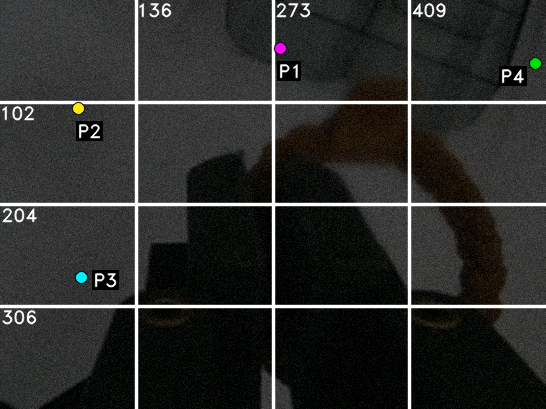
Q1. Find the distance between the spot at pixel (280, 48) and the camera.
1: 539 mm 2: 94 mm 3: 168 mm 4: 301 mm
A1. 4: 301 mm

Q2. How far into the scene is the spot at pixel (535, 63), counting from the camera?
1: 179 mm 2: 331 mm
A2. 2: 331 mm

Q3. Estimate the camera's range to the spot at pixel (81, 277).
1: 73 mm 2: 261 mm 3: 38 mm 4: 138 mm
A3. 2: 261 mm

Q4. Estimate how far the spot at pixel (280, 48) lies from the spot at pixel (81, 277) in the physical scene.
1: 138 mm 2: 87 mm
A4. 1: 138 mm

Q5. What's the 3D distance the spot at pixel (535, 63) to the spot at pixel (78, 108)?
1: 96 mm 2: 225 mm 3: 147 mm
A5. 2: 225 mm

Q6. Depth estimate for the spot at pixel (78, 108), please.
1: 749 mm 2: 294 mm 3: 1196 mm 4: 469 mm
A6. 2: 294 mm

